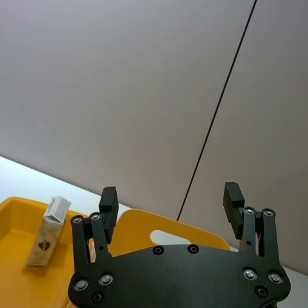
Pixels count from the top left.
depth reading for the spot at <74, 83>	60 cm
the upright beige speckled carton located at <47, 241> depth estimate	41 cm
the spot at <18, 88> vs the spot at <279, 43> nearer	The spot at <279, 43>
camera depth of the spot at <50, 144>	67 cm
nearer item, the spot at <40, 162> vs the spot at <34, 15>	The spot at <34, 15>
